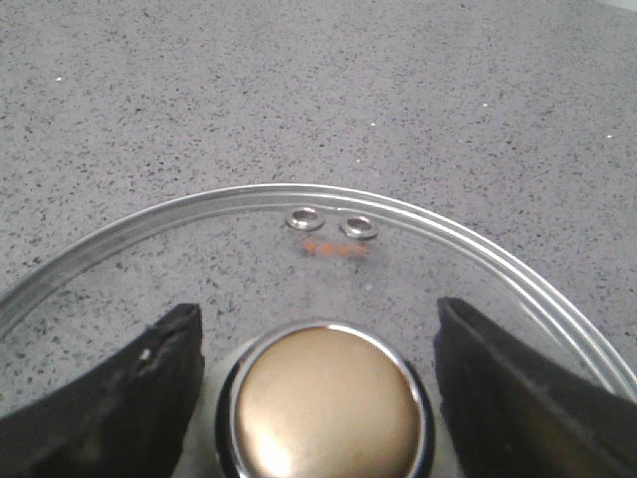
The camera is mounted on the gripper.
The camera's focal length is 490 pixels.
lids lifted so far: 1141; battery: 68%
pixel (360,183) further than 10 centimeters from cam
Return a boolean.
true
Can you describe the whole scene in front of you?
Your two dark, blurry fingers are on either side of a knob with a smooth tan top and a dark edge. The knob sits on a see-through round lid with a silvery rim, which also has two small metal-ringed spots and a faint orange marking. Everything rests on a grey, finely speckled surface that fills the background.
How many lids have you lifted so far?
I have lifted 1141 lids so far.
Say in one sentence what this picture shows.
A round, clear lid with a shiny rim and a tan-topped knob lies on a grey speckled surface, with two dark gripper fingers on either side of the knob.
